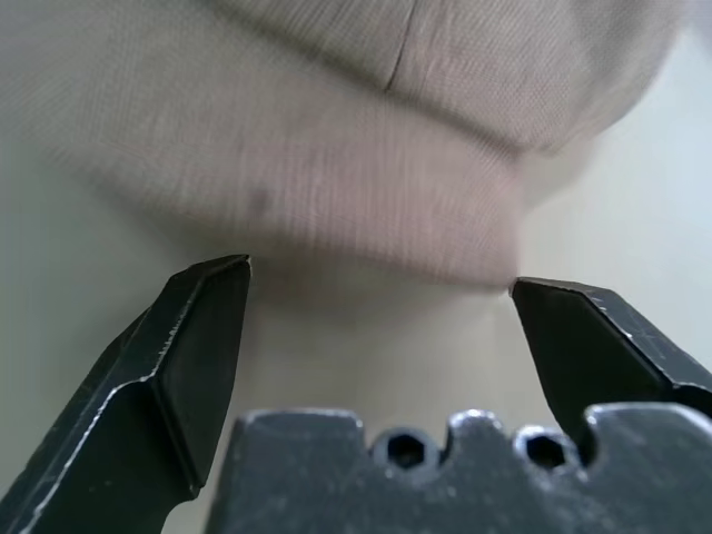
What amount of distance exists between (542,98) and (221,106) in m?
0.07

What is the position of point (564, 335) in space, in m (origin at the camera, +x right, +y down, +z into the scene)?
(0.040, 0.013, 0.081)

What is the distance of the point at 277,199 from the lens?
7.6cm

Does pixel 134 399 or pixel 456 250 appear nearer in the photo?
pixel 134 399

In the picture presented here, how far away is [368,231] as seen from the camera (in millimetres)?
80

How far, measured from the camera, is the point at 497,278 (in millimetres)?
94

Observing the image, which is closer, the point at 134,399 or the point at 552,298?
the point at 134,399

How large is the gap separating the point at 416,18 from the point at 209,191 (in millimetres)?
46

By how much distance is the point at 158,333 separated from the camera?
64 mm

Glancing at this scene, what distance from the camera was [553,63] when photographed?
93mm

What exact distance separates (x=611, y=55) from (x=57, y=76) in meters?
0.11

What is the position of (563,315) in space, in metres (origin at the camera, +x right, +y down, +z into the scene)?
(0.040, 0.009, 0.081)

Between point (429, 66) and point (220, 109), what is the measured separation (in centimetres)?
3.7

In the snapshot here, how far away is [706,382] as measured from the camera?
5.9 cm

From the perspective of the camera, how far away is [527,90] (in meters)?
0.09

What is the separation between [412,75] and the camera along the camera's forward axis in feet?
0.26

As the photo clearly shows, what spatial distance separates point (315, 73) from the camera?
78mm

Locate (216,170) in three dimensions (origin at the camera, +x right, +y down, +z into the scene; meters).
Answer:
(-0.023, -0.016, 0.074)
